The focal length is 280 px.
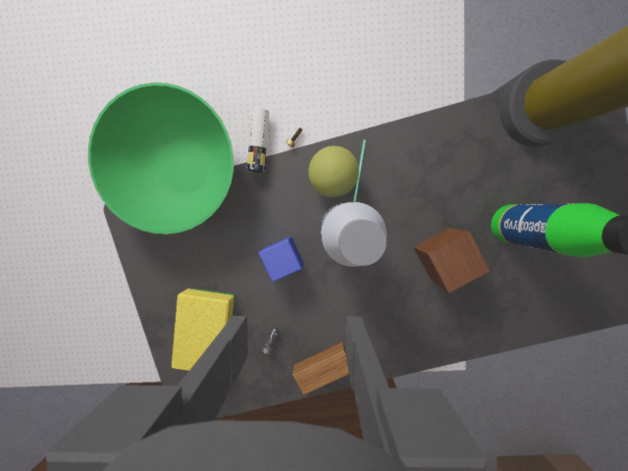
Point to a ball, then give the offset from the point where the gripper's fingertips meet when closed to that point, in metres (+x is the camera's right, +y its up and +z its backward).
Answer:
(334, 171), offset (0.029, 0.114, -0.152)

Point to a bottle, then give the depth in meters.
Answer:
(355, 235), 0.181 meters

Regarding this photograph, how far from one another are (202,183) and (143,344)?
231 millimetres

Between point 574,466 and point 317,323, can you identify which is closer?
point 317,323

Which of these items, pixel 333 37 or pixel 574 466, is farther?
pixel 574 466

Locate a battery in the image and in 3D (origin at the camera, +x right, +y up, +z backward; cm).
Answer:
(258, 139), at (-6.4, 11.0, -32.1)

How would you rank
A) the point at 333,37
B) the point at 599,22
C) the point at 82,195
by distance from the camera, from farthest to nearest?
the point at 599,22, the point at 82,195, the point at 333,37

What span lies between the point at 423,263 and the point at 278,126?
0.803 feet

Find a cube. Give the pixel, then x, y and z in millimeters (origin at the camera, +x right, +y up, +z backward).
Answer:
(451, 259), at (148, -26, -300)

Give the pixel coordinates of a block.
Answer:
(282, 259)

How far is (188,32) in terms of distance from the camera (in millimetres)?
333

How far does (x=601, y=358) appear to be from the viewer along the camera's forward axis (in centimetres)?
101.3

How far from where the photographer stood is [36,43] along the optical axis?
0.339m

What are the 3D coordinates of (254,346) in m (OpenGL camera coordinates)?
(-0.078, -0.147, -0.369)

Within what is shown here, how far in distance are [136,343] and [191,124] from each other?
29.6 cm

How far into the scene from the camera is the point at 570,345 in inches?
39.82

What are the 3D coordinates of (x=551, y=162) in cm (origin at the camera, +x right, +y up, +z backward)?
(28.4, 8.7, -33.4)

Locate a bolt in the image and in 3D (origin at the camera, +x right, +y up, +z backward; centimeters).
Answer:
(269, 344), at (-5.7, -14.0, -35.7)

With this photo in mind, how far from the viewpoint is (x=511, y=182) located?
33.8cm

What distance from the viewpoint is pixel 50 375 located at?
0.384 metres

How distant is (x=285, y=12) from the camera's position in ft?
1.074

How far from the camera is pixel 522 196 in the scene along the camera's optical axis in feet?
1.113

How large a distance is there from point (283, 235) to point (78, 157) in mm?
275
